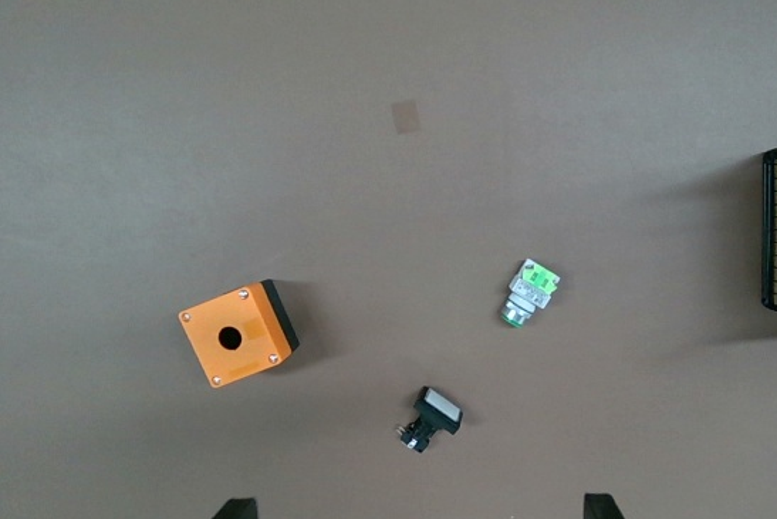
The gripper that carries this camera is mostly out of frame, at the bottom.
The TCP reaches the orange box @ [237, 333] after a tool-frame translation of 0.19 m left, 0.00 m up and 0.33 m forward.
